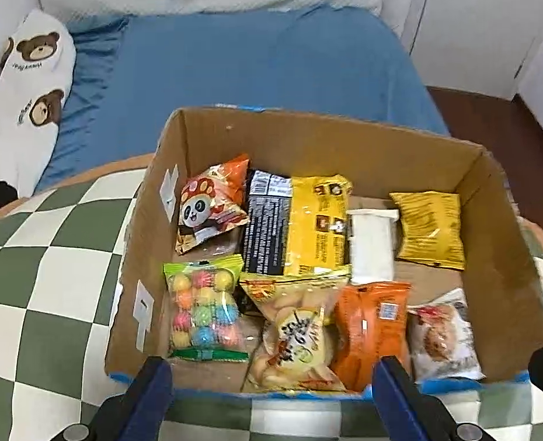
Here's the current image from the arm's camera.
Give the pixel coordinates of the long bear-print pillow. Format: JSON
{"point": [17, 121]}
How far back from the lens is point (139, 20), in centimeters? Format: JSON
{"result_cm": 125}
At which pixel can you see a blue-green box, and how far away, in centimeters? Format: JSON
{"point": null, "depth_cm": null}
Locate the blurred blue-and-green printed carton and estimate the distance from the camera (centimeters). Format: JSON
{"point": null, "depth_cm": null}
Locate a yellow packet and estimate the distance from the camera (centimeters). Format: JSON
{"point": [432, 229], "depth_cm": 35}
